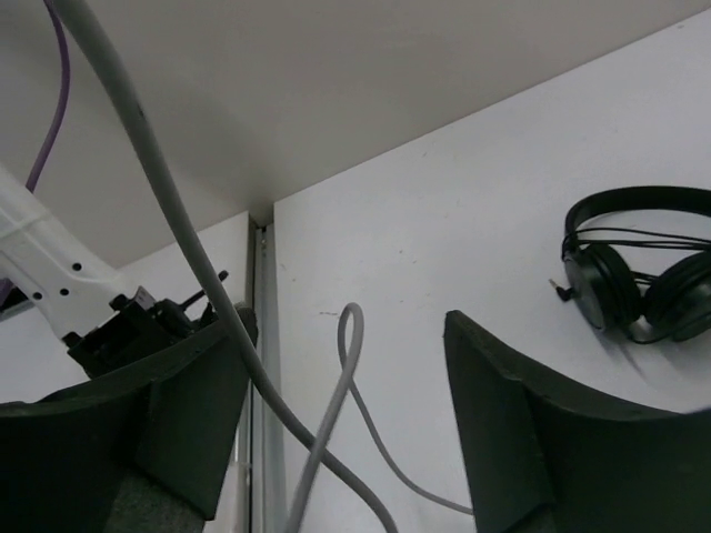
the spot at pixel x=160, y=84 z-depth: 539mm
camera proximity the spot at pixel x=513, y=375 vs the spot at pixel x=274, y=464: the spot at pixel x=513, y=375
the spot at pixel x=514, y=456 ↔ the spot at pixel x=313, y=17 distance: 561mm
